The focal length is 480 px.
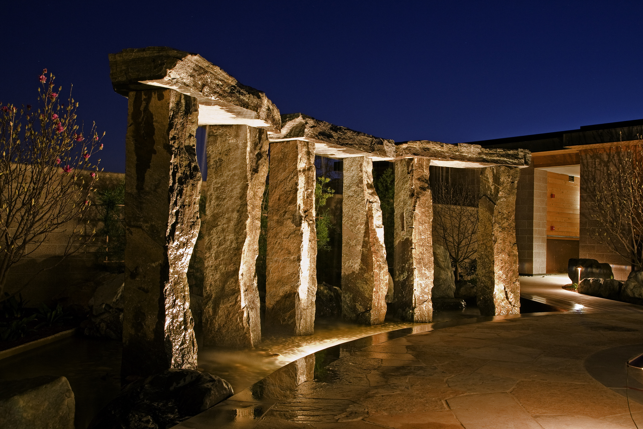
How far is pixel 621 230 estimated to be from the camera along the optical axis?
14.0 meters

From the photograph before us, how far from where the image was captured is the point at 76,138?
6.09 metres

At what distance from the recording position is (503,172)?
364 inches

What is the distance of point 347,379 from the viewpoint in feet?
14.7

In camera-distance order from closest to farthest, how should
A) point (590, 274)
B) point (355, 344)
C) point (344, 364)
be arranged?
point (344, 364)
point (355, 344)
point (590, 274)

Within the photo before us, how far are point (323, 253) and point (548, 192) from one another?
35.7 ft

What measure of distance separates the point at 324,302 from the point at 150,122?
17.9ft

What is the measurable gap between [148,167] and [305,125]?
275cm

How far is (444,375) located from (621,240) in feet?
35.9

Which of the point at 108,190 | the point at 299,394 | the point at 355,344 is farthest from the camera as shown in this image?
the point at 108,190

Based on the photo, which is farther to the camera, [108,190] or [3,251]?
[108,190]

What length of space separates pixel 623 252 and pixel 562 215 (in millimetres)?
5039

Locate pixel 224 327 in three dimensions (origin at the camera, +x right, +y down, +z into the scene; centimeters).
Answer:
(-126, 146, 626)

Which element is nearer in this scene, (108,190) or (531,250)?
(108,190)

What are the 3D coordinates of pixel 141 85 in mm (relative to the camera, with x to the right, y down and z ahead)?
(-1750, -1247, 4676)

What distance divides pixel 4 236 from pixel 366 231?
5518mm

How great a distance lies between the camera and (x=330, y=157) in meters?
8.52

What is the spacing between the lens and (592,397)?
3852mm

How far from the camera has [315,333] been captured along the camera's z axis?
7.28m

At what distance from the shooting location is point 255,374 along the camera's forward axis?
5.07 meters

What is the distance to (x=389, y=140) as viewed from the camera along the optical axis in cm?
823

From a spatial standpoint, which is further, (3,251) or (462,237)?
(462,237)

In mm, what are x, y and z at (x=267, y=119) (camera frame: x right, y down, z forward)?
(-679, -1192, 6070)
